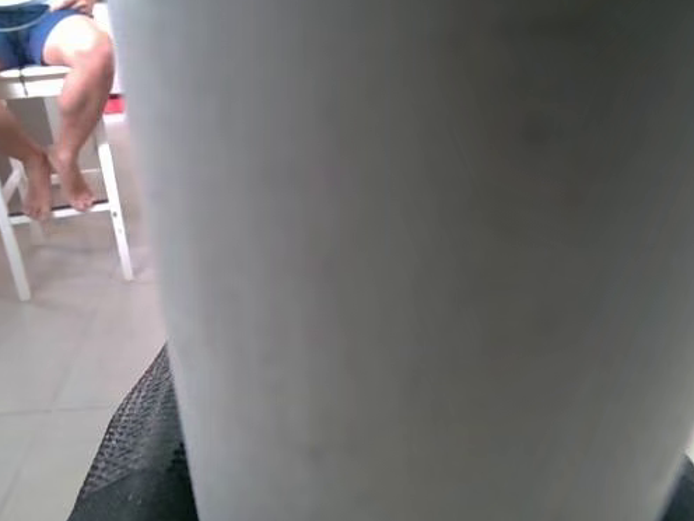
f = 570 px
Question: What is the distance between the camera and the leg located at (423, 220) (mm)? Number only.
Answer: 49

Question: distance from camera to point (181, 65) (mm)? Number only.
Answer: 47

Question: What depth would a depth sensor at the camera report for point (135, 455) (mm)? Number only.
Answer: 65

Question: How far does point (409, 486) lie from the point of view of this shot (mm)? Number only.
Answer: 63

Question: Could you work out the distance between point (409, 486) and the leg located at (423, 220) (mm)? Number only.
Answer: 31

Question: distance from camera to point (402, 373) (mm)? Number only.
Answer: 56

